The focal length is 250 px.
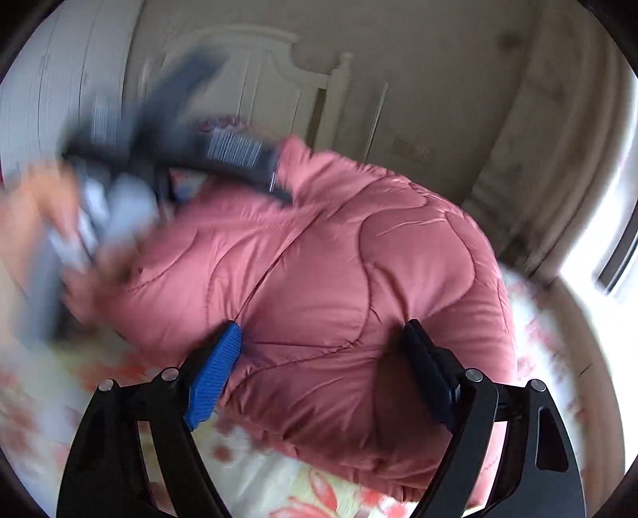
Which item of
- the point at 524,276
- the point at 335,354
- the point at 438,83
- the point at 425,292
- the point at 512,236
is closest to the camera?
the point at 335,354

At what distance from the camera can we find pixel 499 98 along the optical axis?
65.2 centimetres

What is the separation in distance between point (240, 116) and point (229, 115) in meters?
0.077

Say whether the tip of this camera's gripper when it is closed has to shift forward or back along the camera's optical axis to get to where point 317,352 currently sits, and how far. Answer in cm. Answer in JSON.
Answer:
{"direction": "back", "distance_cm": 2.9}

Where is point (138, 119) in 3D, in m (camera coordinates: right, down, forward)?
(-0.083, -0.066, 0.075)

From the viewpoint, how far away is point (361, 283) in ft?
0.395

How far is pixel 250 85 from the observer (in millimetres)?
947

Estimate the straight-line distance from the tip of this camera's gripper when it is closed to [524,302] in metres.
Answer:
0.437

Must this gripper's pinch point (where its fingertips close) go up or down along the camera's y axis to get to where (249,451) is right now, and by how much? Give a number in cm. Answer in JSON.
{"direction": "down", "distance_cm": 8.1}

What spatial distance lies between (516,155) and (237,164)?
0.859 meters

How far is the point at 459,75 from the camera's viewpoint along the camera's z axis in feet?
2.226

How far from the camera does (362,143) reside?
0.991m

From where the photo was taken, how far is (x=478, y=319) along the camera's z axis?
0.349ft

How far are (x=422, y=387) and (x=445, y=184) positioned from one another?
1101mm

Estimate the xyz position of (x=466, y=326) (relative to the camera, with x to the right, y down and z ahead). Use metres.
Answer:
(0.074, 0.032, 0.106)

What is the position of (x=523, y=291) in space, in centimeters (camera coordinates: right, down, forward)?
(41.4, 5.6, 36.9)

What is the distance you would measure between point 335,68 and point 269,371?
1.159m

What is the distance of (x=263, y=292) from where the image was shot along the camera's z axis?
0.119m

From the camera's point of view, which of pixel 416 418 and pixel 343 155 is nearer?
pixel 416 418

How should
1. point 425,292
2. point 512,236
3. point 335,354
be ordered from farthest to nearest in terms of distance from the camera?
point 512,236, point 425,292, point 335,354

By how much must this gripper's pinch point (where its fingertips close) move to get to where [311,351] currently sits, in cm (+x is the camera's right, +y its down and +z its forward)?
(-0.5, 0.1, -2.8)

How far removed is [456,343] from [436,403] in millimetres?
44

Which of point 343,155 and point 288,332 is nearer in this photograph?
point 288,332

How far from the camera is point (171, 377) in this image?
66mm

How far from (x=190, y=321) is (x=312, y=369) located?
6.0 centimetres

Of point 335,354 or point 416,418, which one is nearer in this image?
point 416,418

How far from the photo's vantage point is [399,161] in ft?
3.223
